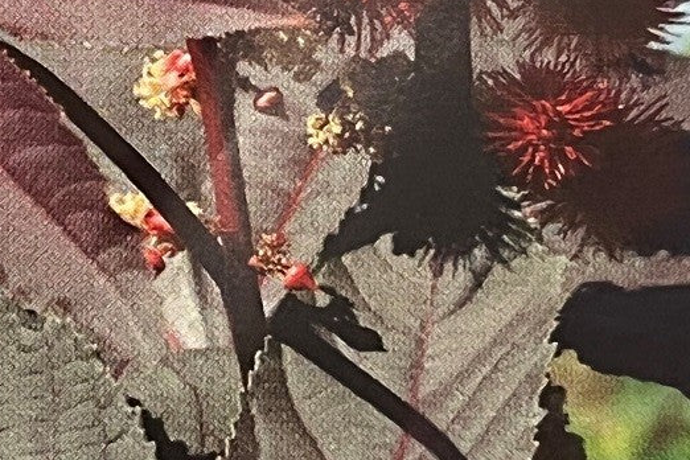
The distance between the camera and the yellow stamen cluster located at x=345, y=128 comes out to 0.385 metres.
The distance from the camera to the plant stem located at x=214, y=122 is 0.379 metres.
As far as I can tell, pixel x=110, y=299 is 0.350 metres from the camera.
Pixel x=682, y=83 sits 0.399 metres from the camera.
